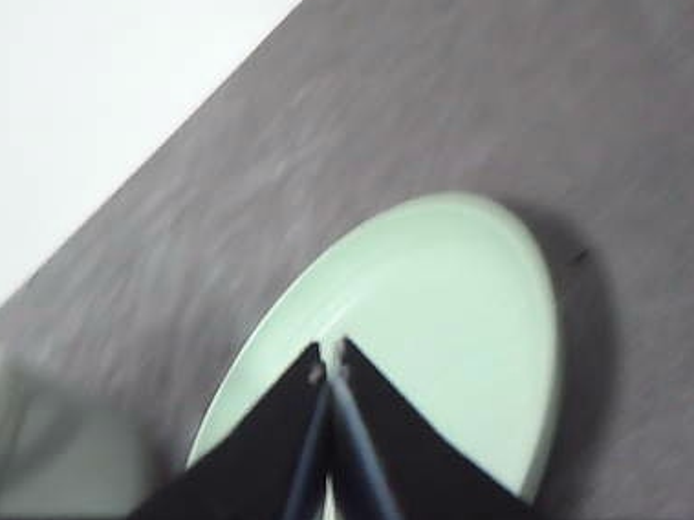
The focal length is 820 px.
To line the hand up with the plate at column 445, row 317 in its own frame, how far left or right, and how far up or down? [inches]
Shift 2 inches to the right and 4 inches down.
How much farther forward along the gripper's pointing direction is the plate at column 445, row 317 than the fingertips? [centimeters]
That'd be 17 centimeters.
